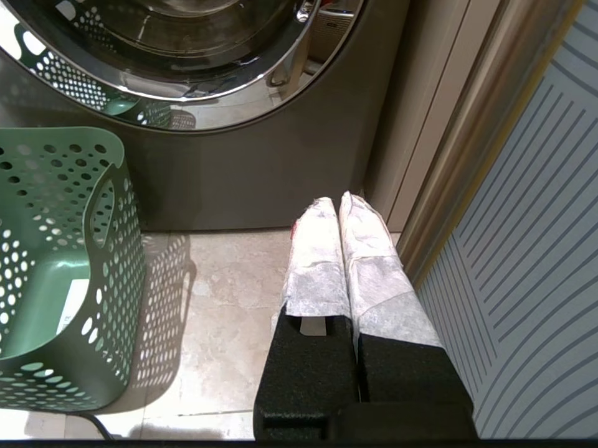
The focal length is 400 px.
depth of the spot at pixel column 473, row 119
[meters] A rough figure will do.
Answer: 0.31 meters
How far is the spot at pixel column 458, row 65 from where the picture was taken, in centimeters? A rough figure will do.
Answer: 61 centimeters
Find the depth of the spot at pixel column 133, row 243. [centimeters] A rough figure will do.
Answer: 69 centimeters
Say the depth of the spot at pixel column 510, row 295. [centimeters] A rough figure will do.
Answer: 31 centimeters
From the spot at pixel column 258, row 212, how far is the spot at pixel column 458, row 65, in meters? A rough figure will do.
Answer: 0.47 meters
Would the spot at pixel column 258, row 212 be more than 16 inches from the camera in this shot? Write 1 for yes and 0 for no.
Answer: 1
